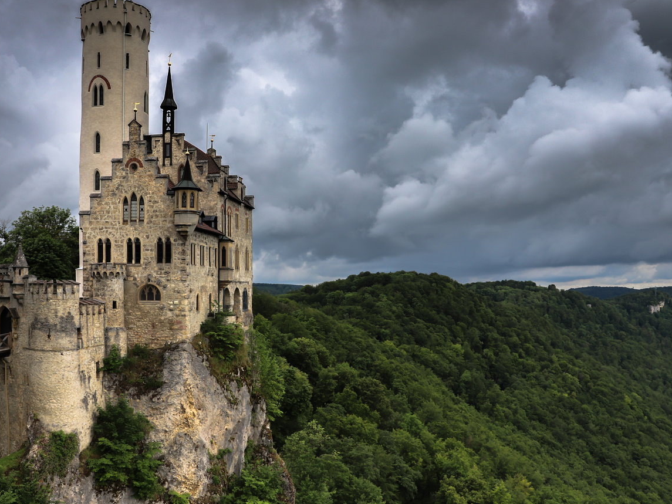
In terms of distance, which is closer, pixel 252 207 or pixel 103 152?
pixel 103 152

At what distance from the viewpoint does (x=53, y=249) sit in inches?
2164

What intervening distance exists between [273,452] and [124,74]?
1327 inches

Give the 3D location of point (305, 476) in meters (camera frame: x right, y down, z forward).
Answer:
(-2.93, 20.69, 52.97)

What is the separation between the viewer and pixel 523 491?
73714 millimetres

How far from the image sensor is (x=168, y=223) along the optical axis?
38647 mm

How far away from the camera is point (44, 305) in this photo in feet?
105

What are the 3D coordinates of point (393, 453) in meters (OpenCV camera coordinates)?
(6.85, 24.48, 70.50)

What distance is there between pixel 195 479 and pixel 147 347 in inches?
361

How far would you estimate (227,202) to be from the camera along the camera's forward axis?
157ft

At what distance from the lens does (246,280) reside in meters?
54.0

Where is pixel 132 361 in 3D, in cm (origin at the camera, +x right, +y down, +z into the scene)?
(-1367, 736, 3737)

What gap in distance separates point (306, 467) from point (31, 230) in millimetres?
38311

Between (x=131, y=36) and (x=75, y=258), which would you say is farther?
(x=75, y=258)

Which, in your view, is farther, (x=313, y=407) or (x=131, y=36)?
(x=313, y=407)

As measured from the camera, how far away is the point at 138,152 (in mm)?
39771

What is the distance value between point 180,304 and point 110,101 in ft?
56.6

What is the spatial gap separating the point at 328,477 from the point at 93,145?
3693 centimetres

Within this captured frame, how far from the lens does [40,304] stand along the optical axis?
32122 millimetres

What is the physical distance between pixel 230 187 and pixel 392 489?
38124mm

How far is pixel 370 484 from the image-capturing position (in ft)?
184

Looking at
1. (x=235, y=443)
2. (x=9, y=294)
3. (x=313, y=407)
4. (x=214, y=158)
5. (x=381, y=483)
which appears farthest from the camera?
(x=313, y=407)

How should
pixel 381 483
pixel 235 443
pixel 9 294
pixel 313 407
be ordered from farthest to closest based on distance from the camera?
pixel 313 407 > pixel 381 483 > pixel 235 443 > pixel 9 294
